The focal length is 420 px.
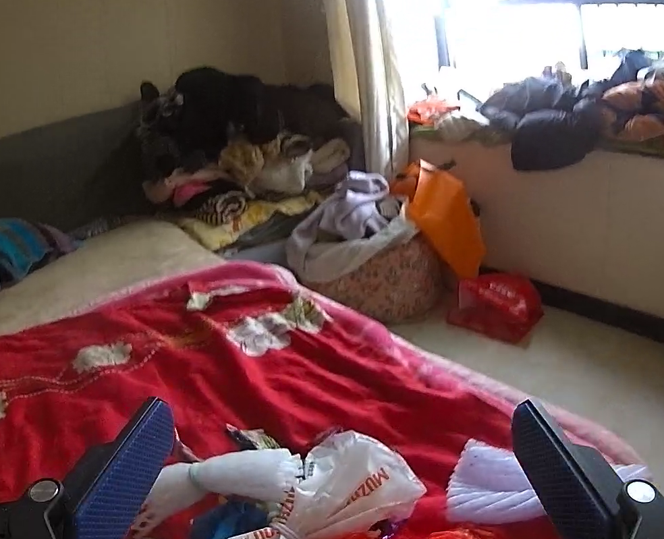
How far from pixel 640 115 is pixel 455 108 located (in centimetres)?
93.5

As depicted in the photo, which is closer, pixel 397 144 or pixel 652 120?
pixel 652 120

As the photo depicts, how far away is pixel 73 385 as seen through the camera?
0.466 metres

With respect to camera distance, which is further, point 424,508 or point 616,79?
point 616,79

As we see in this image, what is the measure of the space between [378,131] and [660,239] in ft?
4.179

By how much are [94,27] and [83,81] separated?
1.147 feet

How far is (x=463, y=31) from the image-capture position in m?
2.124

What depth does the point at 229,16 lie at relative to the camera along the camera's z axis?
2.263m

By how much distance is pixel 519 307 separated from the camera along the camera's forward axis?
138.8cm

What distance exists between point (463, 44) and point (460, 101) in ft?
2.035

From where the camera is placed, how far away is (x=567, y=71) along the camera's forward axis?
4.748 feet

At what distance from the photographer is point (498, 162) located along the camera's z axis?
1.541m

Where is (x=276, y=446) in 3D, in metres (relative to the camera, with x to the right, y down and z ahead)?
(-0.049, 0.153, 0.333)

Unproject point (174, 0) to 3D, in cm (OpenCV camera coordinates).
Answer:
(-98.5, -168.0, 204.0)

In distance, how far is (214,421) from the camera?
37.7 centimetres

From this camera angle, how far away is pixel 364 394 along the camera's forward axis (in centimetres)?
39.5

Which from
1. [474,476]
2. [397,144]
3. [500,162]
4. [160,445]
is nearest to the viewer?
[160,445]

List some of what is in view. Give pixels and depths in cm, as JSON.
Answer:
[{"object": "red floral bed", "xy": [239, 379], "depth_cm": 43.1}]
